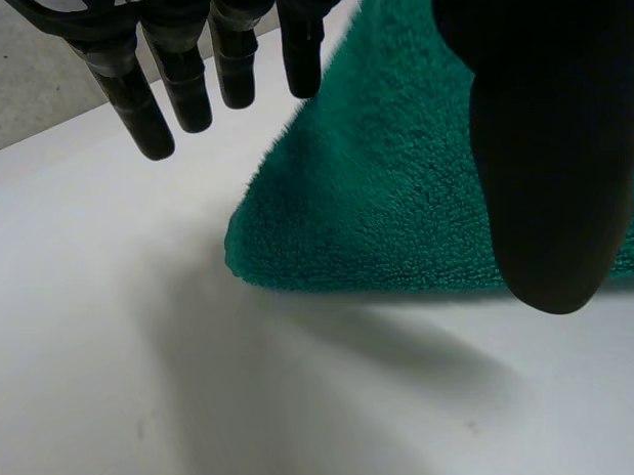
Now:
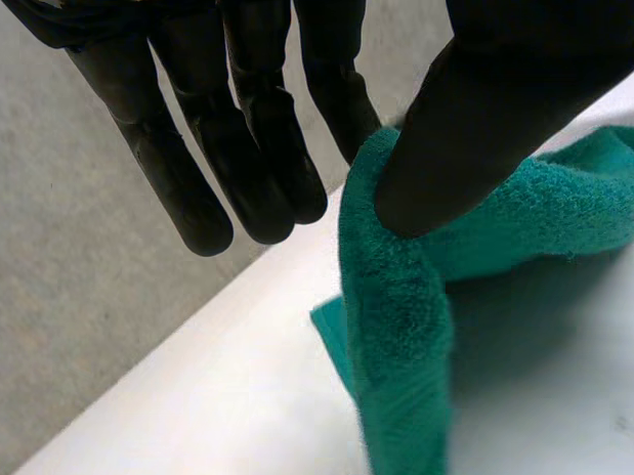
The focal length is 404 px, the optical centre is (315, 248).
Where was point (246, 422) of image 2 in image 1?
[51, 292]
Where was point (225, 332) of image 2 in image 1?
[72, 163]
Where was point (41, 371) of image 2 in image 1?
out of view
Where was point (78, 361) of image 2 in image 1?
out of view
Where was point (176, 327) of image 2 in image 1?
[5, 144]
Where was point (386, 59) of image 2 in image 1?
out of view
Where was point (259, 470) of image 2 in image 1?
[42, 373]
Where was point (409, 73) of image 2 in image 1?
out of view
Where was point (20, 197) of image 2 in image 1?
out of view
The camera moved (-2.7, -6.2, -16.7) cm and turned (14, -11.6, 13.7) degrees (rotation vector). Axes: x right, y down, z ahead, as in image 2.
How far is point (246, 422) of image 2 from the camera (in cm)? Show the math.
In image 1: (51, 292)
Lens distortion: small
Corrected for the turn = (51, 292) rotated by (-14, 11.6, -13.7) degrees = (169, 438)
Disparity in x = 169 - 246 = -77 px
Pixels from centre = 169 - 315 = -146 px
Depth = (focal length * move right - pixels from centre * move ahead) / disparity = (404 * (-2.7) - (-146) * (-16.7)) / (-77) = (-1090.8 - 2438.2) / (-77) = -3529 / (-77) = 45.8 cm
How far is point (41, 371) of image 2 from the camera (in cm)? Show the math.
In image 1: out of view, so can't triangulate
Estimated depth ~ 62.8 cm
